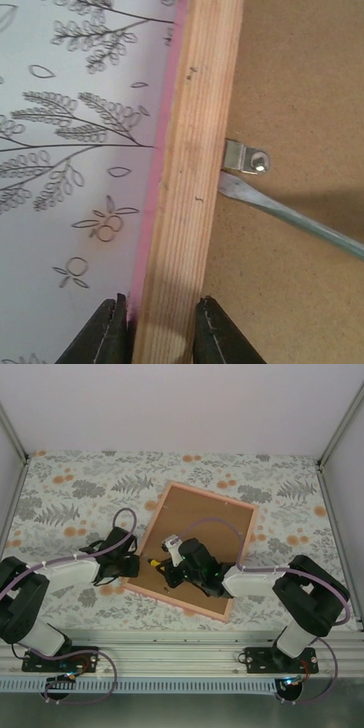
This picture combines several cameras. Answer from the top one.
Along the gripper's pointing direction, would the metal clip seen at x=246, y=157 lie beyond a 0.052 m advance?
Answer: nope
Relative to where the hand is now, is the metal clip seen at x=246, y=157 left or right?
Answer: right
